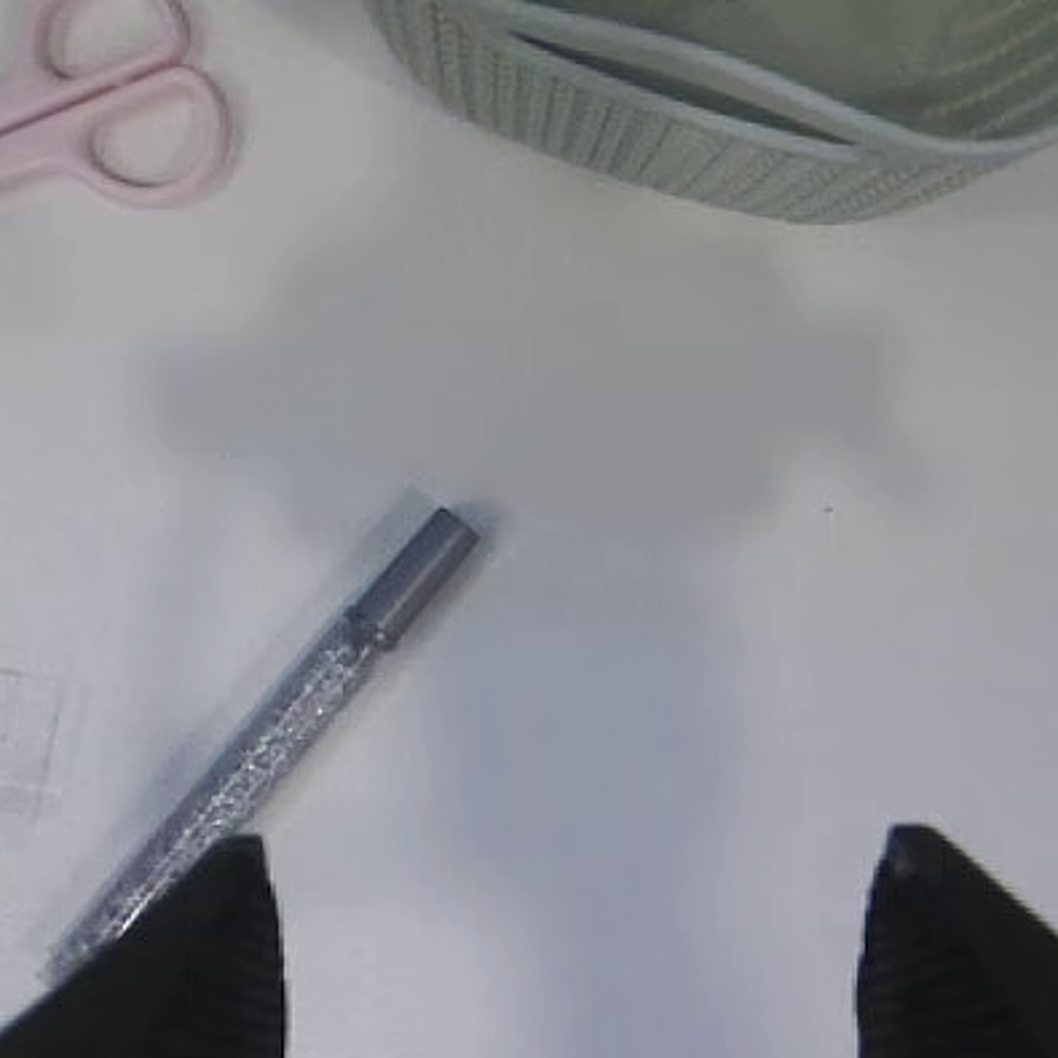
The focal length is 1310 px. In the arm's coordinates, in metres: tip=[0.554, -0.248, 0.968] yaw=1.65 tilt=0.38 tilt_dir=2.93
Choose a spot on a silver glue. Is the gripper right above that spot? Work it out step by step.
Silver glue: pixel (282, 737)
Going straight down, the gripper lands at: (466, 658)
Offset right in the picture ≈ -0.039 m
Offset up in the picture ≈ -0.015 m
Picture right, in the arm's axes = (cos(yaw), sin(yaw)) = (cos(1.65), sin(1.65)) = (-0.079, 0.997)
Picture up, in the arm's axes = (-sin(yaw), cos(yaw)) = (-0.997, -0.079)
Move = offset right · picture right + offset up · picture up = -0.039 · (-0.079, 0.997) + (-0.015) · (-0.997, -0.079) = (0.018, -0.038) m
Goal = tip + move = (0.554, -0.248) + (0.018, -0.038) = (0.572, -0.286) m
Distance to move = √(0.018² + (-0.038)²) = 0.042 m
Lined up (within 0.02 m)? 0.042 ≥ 0.02, so no
